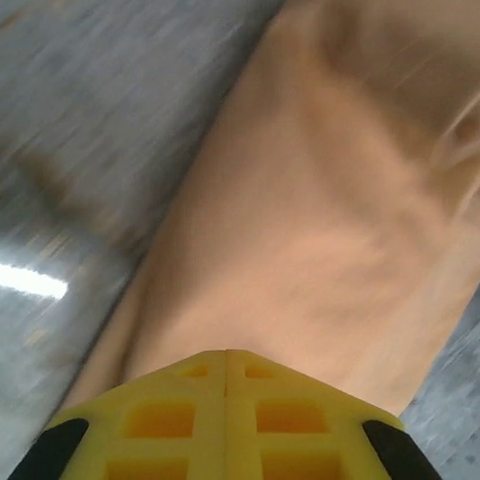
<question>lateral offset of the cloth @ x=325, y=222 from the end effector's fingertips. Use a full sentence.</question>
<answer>Relative to the jaws, the side-to-side position of the cloth @ x=325, y=222 is 2.8cm right.</answer>
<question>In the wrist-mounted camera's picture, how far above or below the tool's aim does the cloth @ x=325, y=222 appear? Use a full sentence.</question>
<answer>In the gripper's own frame, the cloth @ x=325, y=222's up/down displacement from the approach line is 1.6cm up.</answer>
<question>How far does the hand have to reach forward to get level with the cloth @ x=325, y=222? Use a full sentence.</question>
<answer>Along the gripper's pointing direction, the cloth @ x=325, y=222 lies ahead of the fingertips by 4.1cm.</answer>
